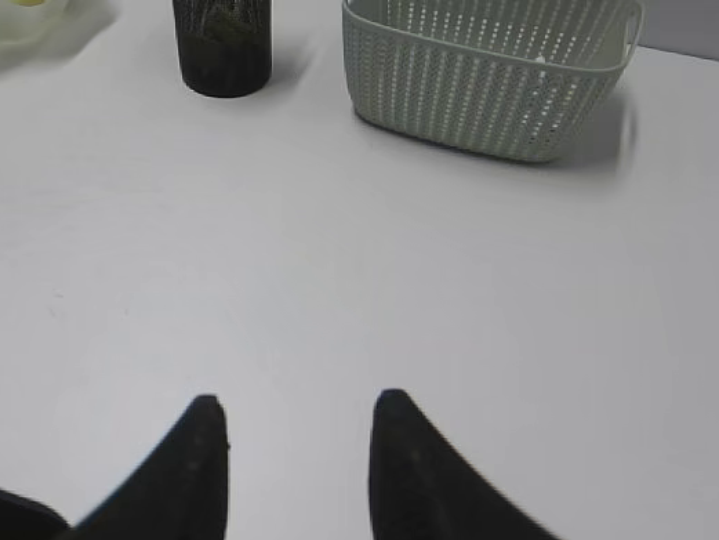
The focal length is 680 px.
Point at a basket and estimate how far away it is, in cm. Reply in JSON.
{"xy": [493, 69], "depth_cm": 44.6}
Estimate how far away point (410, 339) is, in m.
0.402
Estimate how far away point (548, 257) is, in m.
0.447
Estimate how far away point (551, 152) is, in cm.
49.2
